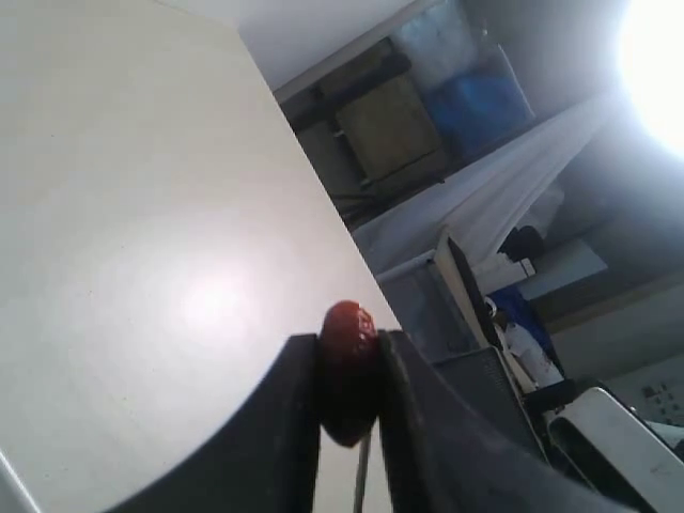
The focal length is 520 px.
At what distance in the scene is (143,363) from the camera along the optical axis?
0.345 metres

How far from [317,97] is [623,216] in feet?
7.712

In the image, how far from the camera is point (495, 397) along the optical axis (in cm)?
136.3

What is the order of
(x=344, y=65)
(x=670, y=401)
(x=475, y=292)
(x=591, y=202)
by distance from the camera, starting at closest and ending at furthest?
(x=344, y=65) < (x=475, y=292) < (x=591, y=202) < (x=670, y=401)

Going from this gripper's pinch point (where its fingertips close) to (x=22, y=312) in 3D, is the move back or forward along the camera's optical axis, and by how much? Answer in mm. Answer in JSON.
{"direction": "forward", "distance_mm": 166}

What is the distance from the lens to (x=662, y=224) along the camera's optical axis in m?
3.524

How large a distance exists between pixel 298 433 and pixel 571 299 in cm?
403.4

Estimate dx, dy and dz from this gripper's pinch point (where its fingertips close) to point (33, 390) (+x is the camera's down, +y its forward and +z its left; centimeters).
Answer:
(4.9, 15.1, 15.8)

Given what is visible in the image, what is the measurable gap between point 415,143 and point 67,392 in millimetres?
3817

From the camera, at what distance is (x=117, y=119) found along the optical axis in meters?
0.448

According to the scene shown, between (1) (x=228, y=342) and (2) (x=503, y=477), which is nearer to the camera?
(2) (x=503, y=477)

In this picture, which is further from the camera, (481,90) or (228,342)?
(481,90)

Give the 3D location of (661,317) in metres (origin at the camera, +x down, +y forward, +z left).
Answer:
(0.586, 3.655, -2.205)

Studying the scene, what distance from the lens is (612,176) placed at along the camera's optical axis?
11.692 feet

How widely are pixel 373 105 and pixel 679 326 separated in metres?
2.671

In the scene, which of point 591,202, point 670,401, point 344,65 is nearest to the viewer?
point 344,65

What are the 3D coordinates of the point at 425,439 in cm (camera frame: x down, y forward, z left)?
(2.9, 7.4, -1.2)

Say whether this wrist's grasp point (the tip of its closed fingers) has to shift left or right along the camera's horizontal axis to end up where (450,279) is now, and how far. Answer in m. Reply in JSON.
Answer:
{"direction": "right", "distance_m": 0.385}

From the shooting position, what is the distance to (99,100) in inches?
17.25

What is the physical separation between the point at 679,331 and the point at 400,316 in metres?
2.777

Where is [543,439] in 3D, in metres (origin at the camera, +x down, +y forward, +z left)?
(0.660, 1.691, -0.647)

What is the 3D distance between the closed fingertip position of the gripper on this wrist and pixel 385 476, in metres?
0.505

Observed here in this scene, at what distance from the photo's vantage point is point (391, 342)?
0.355 ft

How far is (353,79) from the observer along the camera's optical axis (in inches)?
98.24

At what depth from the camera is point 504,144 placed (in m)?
2.257

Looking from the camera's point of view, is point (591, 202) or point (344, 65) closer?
point (344, 65)

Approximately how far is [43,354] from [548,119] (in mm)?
2226
